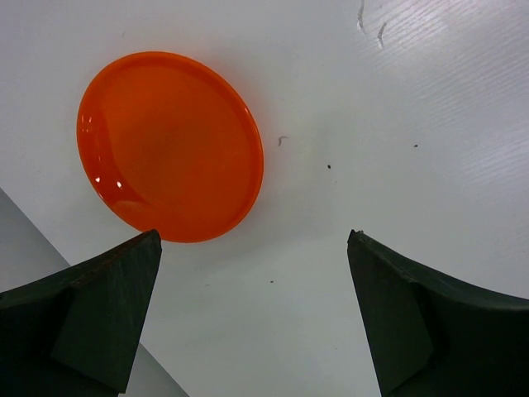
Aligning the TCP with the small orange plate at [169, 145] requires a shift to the left.
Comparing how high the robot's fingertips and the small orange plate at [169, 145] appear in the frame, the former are lower.
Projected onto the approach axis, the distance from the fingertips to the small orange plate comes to 114 millimeters.
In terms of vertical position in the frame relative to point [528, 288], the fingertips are further up.
